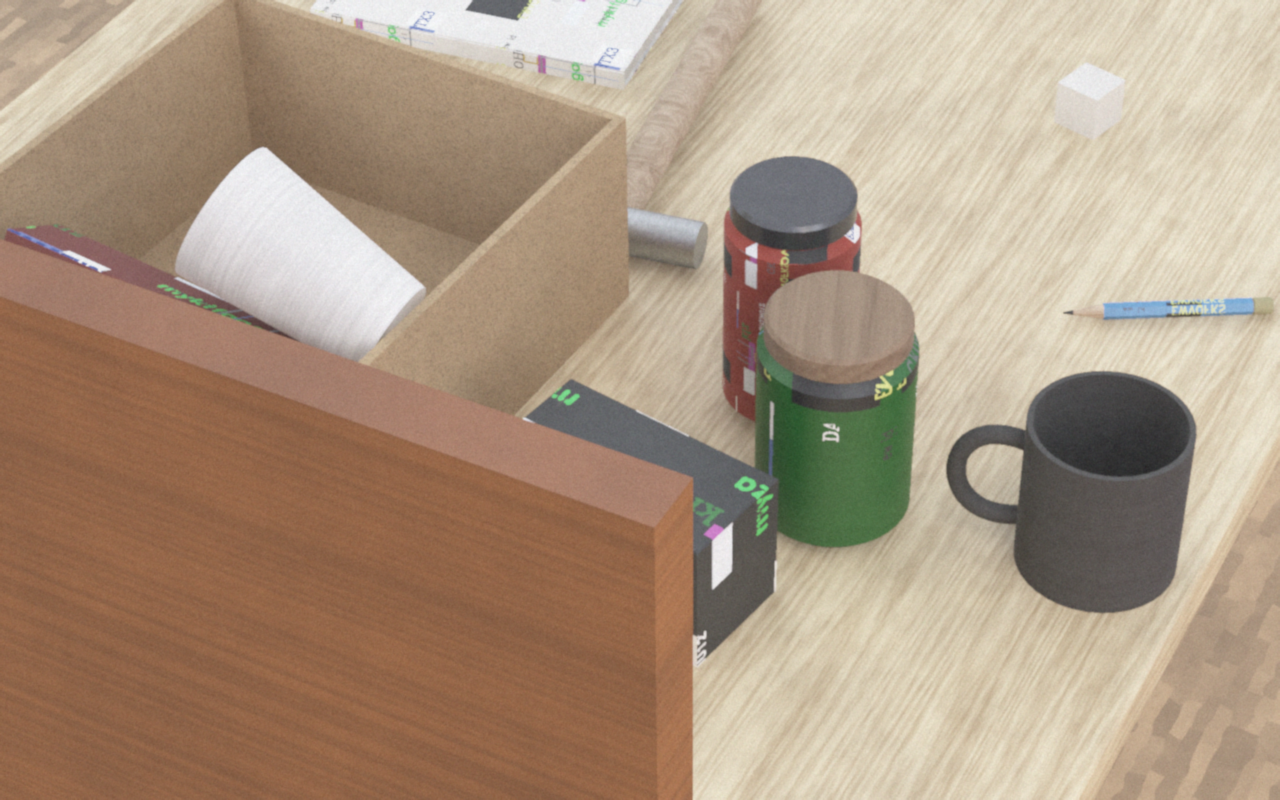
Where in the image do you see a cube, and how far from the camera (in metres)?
(1089, 101), 1.683 metres

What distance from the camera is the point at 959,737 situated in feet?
4.37

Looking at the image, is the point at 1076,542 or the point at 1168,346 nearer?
the point at 1076,542

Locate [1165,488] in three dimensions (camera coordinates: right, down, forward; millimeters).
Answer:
(248, 42, 1349)

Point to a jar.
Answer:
[837,406]

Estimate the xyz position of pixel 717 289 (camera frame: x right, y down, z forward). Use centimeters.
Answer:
(4.3, -6.2, 159.1)

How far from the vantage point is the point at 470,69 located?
154.6cm

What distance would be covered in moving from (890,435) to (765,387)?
0.213 feet

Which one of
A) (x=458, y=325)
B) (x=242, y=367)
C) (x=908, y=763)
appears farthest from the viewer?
(x=458, y=325)

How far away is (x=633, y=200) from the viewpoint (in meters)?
1.62

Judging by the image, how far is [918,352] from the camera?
1385mm

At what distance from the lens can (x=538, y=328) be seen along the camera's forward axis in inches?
59.13

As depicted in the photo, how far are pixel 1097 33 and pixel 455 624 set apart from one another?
113.5 cm

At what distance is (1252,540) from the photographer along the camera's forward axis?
2530mm

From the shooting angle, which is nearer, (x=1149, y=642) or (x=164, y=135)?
(x=1149, y=642)

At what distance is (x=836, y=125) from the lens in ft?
5.61

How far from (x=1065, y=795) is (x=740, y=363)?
30.1 cm

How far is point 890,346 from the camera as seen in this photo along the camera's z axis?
1.36m

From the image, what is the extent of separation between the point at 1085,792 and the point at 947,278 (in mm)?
377
